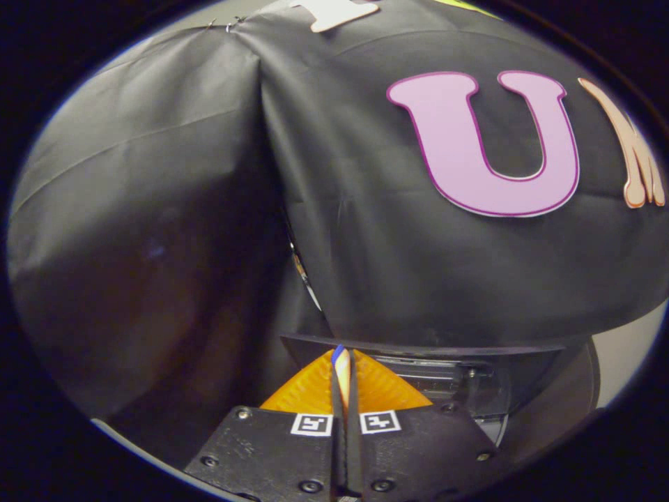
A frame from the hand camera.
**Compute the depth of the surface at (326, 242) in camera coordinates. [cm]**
41.5

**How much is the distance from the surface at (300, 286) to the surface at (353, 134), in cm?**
34.1

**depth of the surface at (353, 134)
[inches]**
13.9

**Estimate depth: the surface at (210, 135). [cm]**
26.0

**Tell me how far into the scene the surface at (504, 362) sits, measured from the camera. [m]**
0.161

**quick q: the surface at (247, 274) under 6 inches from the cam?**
No

